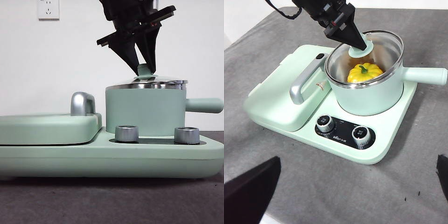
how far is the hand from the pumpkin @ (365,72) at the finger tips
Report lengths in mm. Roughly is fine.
The pumpkin @ (365,72) sits 338 millimetres from the gripper's fingertips.
